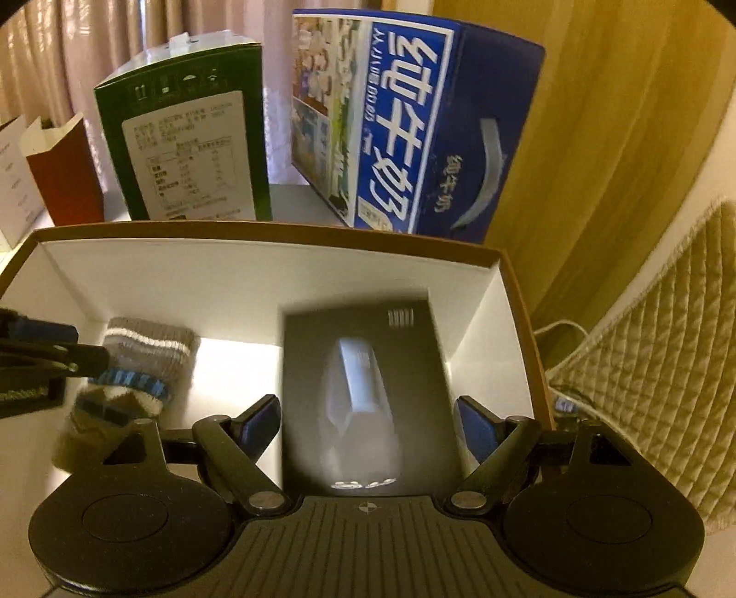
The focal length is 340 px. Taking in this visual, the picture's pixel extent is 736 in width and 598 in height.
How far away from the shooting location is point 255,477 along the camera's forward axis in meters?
0.065

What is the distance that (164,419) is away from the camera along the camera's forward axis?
20.7cm

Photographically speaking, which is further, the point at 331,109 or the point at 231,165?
the point at 331,109

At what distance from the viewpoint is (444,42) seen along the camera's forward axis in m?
0.146

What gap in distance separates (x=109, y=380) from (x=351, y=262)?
194 mm

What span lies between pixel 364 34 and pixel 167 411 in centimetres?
31.8

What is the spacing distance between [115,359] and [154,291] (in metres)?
0.063

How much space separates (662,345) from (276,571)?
1.974 feet

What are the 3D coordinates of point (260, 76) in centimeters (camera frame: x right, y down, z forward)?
(-7.7, -17.5, 19.5)

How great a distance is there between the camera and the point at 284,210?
0.379 metres

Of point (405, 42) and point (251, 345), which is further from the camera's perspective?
point (251, 345)

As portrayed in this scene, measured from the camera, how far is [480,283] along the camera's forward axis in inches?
7.59

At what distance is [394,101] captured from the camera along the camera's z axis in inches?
8.21

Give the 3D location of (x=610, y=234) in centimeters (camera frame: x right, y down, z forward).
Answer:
(40.9, -14.2, 46.2)

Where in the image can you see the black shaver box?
(364,391)

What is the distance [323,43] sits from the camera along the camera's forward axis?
250mm

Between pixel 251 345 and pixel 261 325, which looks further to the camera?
pixel 251 345

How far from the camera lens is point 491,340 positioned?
182 mm
